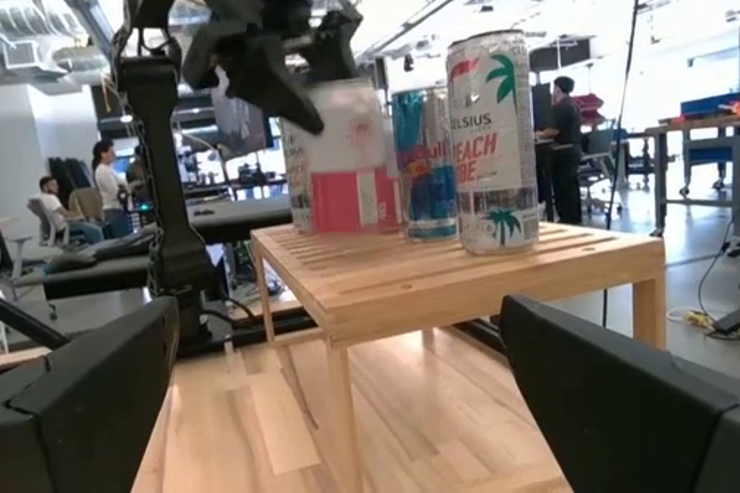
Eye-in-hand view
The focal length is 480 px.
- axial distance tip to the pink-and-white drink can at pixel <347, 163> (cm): 25.8
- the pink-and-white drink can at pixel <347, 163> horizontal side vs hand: right
